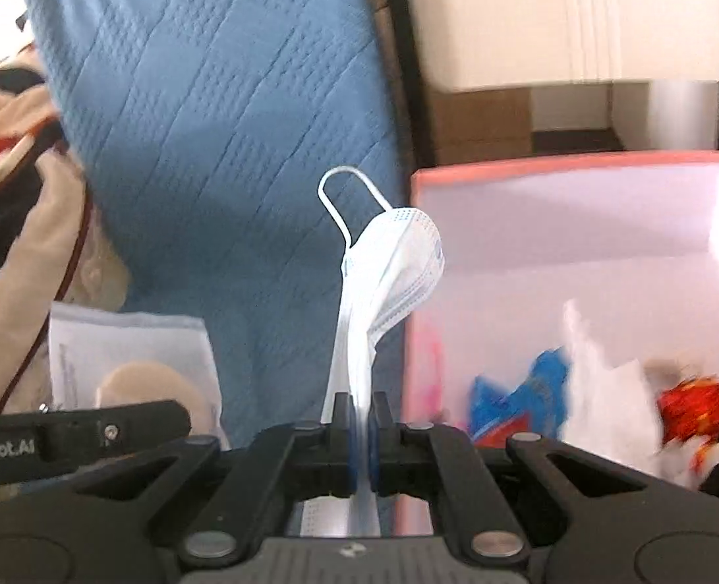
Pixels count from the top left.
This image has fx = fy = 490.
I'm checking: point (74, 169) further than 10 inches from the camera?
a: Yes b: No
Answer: a
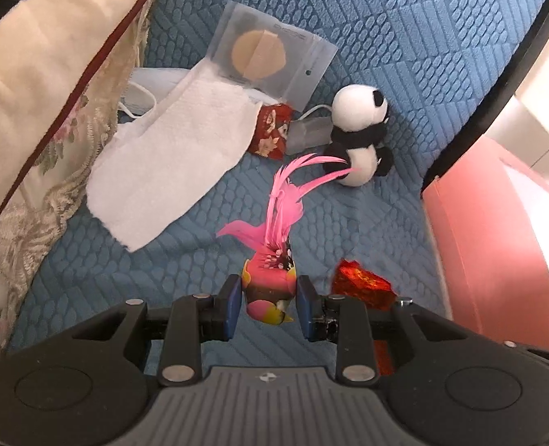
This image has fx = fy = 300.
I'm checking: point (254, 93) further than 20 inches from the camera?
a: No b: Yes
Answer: a
